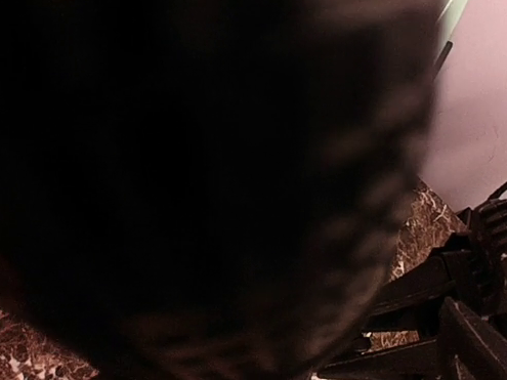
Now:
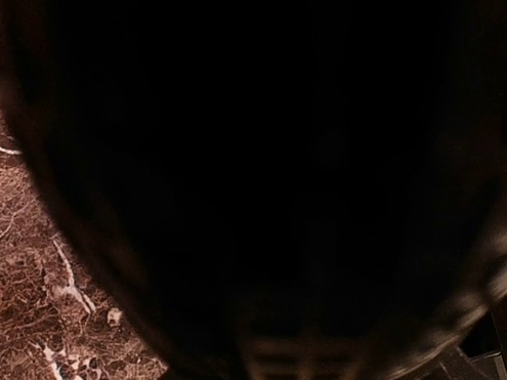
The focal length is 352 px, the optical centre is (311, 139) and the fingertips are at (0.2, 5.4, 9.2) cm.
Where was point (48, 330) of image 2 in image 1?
[12, 340]
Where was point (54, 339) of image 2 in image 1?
[19, 349]
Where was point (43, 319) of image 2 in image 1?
[6, 329]
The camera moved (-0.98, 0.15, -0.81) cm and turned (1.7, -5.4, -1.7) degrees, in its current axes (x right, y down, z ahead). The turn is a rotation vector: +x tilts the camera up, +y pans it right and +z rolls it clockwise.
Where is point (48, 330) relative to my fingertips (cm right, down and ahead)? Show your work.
In image 1: (12, 340)
Lens distortion: too large to triangulate
Depth ≈ 18.8 cm
Right of the camera ≈ -20.1 cm
Down from the camera ≈ 14.6 cm
Offset = (right, down, depth) - fingertips = (-20.1, 14.6, 18.8) - (0.2, 5.4, 9.2) = (-20.3, 9.2, 9.6) cm
Would the fingertips close on that exact spot? no
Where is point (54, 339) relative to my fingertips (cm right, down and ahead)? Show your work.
In image 1: (19, 349)
Lens distortion: too large to triangulate
Depth ≈ 18.6 cm
Right of the camera ≈ -19.5 cm
Down from the camera ≈ 15.1 cm
Offset = (right, down, depth) - fingertips = (-19.5, 15.1, 18.6) - (0.2, 5.4, 9.2) = (-19.7, 9.7, 9.4) cm
Would the fingertips close on that exact spot? no
